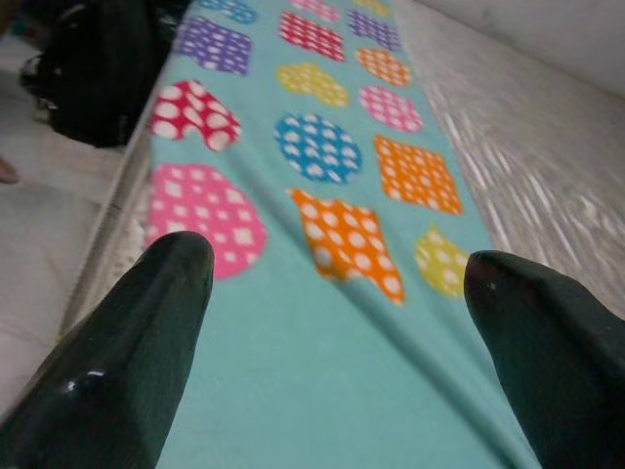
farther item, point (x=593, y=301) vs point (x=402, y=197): Point (x=402, y=197).
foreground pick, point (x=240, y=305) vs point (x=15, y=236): Point (x=240, y=305).
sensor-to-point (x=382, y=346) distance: 36.6 centimetres.
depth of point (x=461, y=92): 89.1 centimetres.
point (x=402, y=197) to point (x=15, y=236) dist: 71.4 centimetres.
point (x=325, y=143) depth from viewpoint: 54.6 centimetres.
